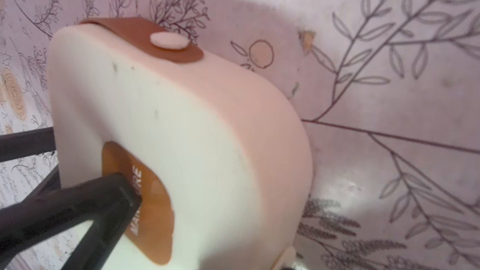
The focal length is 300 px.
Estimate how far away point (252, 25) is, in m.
0.09
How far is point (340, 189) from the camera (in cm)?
8.8
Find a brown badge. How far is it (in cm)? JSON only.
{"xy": [146, 221], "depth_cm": 10.3}
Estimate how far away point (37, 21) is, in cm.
17.4
